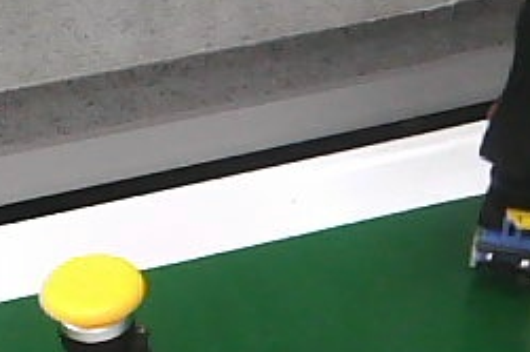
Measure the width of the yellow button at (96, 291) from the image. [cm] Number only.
3.6

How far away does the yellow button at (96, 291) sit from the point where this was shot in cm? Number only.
35.5

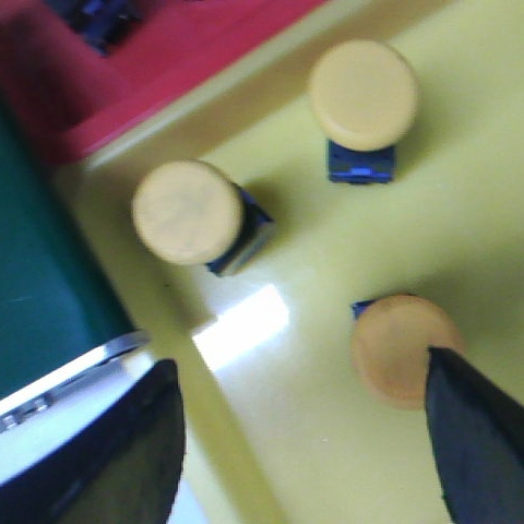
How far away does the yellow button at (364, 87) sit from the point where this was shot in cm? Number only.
18.6

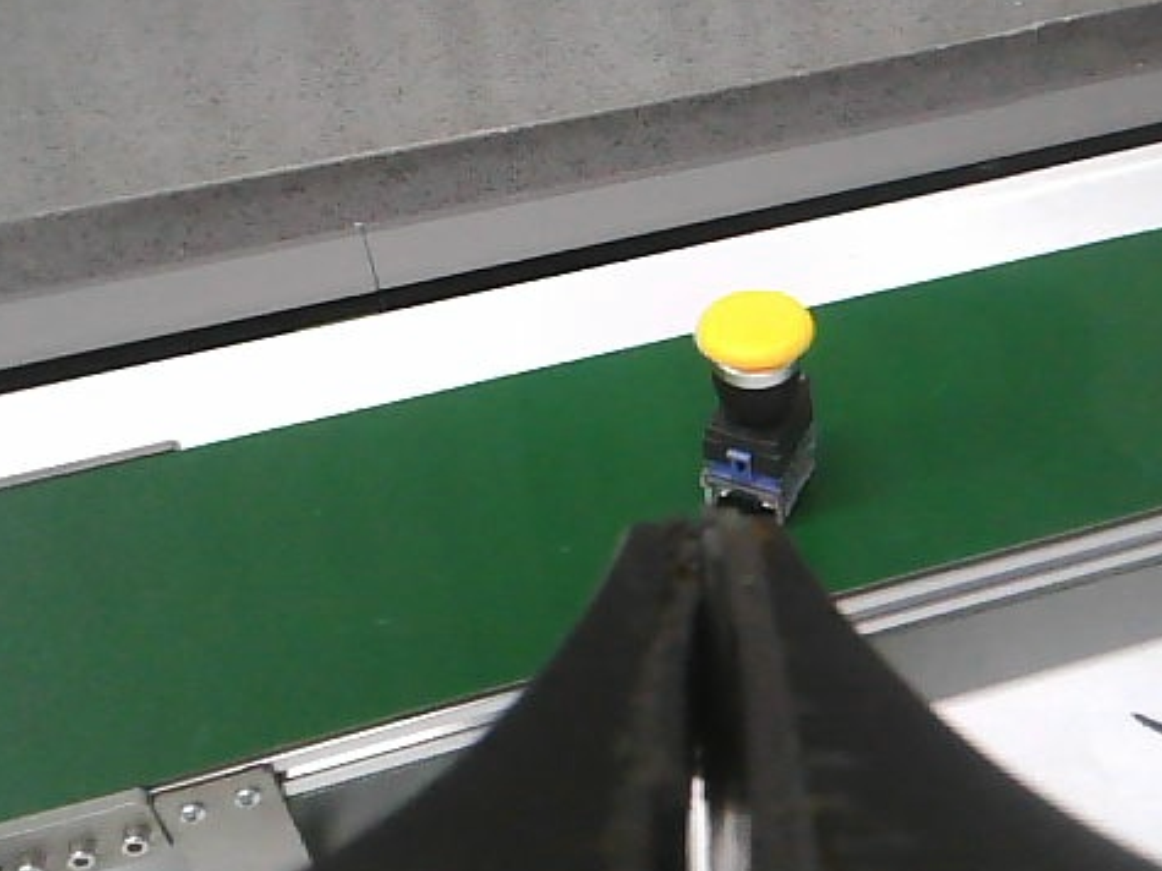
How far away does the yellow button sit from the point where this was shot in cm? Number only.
36.7

